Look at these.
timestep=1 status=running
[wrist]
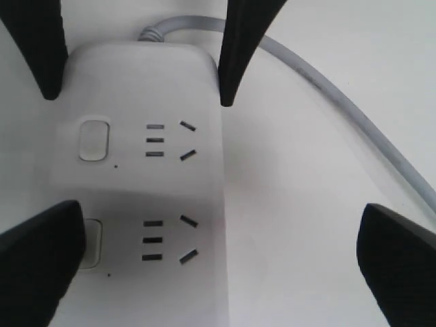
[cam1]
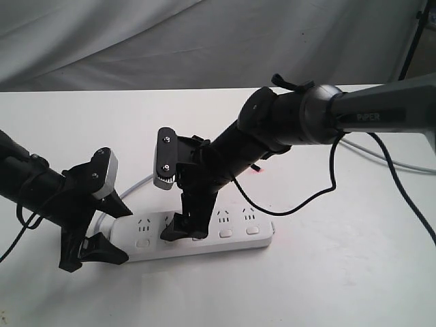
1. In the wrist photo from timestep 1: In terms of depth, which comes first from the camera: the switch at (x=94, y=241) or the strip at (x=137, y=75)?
the switch
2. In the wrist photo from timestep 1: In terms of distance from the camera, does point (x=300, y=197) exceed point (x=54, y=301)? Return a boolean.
true
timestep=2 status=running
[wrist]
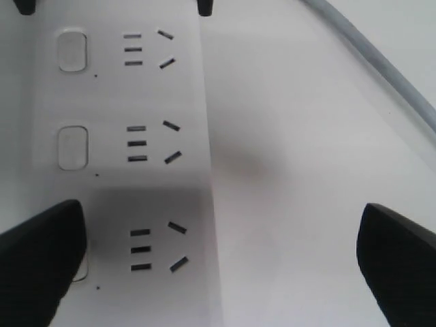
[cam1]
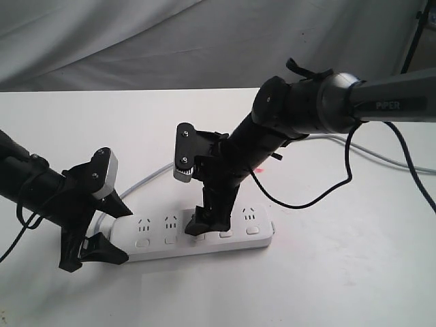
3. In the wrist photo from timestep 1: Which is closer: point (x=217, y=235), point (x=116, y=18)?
point (x=217, y=235)
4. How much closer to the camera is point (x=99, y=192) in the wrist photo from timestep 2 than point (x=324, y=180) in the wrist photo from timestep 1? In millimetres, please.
50 mm
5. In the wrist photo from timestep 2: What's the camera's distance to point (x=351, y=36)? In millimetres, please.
around 193 mm
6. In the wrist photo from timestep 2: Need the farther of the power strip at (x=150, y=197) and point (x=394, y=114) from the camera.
point (x=394, y=114)
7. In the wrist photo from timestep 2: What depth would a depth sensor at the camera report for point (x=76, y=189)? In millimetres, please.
around 136 mm
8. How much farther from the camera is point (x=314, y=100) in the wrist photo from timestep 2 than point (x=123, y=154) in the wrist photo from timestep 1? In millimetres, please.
41 mm
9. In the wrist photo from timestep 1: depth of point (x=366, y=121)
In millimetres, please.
around 198 mm
